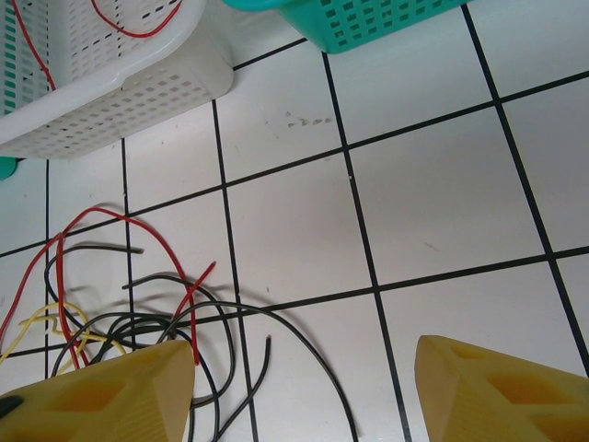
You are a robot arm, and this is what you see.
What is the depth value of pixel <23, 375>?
The distance between the lens and pixel <23, 375> is 32.9 centimeters.
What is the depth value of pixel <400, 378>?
The distance between the lens and pixel <400, 378> is 21.9 centimeters.
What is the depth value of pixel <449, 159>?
The distance between the lens and pixel <449, 159> is 23.2 centimeters.
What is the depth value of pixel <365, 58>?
The distance between the lens and pixel <365, 58> is 26.4 centimeters.
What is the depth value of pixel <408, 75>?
The distance between the lens and pixel <408, 75> is 25.1 centimeters.
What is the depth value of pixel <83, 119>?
The distance between the lens and pixel <83, 119> is 26.4 centimeters.
